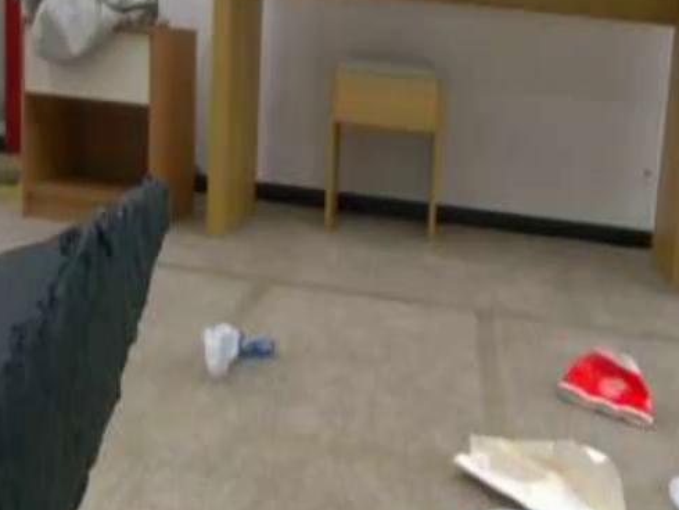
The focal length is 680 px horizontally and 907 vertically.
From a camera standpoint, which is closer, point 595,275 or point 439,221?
point 595,275

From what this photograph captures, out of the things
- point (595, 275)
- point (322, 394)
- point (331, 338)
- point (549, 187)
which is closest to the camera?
point (322, 394)

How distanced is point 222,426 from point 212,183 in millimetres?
969

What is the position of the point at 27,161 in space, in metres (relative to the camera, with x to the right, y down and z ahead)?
(-0.882, -0.204, 1.978)

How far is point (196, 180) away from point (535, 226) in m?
1.17

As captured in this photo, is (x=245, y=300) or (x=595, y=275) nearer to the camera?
(x=245, y=300)

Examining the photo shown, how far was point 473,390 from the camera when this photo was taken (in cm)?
122.4

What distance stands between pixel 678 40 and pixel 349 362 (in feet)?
4.38

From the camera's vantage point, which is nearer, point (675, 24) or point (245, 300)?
point (245, 300)

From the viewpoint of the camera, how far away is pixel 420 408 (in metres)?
1.15

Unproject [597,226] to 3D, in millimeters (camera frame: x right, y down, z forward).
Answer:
(871, -72, 2192)

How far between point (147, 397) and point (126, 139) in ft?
3.97

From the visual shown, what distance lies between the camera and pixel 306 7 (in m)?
2.28

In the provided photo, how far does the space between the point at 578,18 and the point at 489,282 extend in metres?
0.82

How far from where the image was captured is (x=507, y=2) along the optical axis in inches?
80.40

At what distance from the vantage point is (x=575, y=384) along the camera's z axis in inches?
47.08

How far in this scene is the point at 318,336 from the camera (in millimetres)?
1399

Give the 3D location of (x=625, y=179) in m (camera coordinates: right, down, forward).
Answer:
(0.953, -0.189, 2.153)

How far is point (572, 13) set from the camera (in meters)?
2.01

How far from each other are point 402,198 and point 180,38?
0.82 meters

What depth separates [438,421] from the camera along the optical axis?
1119mm

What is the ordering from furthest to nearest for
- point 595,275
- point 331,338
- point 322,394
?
point 595,275 > point 331,338 > point 322,394

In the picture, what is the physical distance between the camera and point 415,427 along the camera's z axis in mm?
1098
